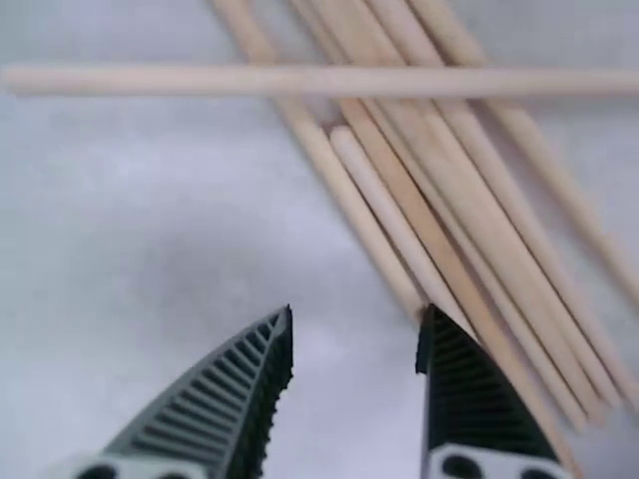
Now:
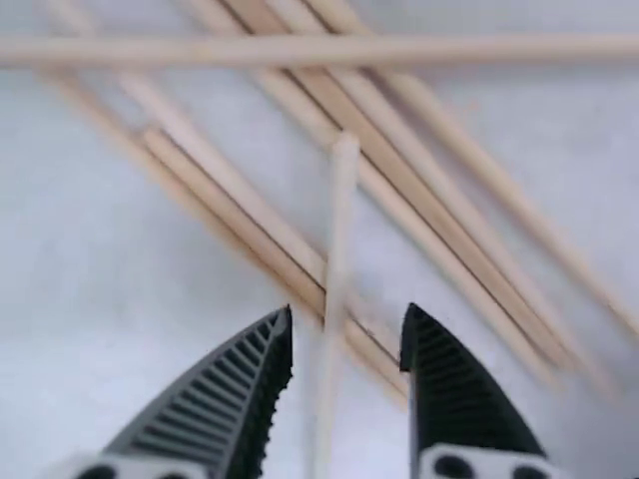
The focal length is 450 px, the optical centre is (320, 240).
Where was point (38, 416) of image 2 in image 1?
[37, 419]
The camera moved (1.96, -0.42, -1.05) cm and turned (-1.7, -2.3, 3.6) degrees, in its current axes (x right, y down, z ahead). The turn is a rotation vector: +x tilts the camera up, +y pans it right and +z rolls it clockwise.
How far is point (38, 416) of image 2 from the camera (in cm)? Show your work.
In image 1: (37, 419)
Lens distortion: small
With the camera's turn undone = (37, 419) rotated by (1.7, 2.3, -3.6) degrees = (76, 416)
Parallax in x = 76 - 38 = 38 px
Pixels from centre = 76 - 320 = -244 px
Depth = (focal length × move right - pixels from centre × move ahead) / parallax = (450 × 1.96 - (-244) × (-1.05)) / 38 = (882 - 256.2) / 38 = 625.8 / 38 = 16.5 cm
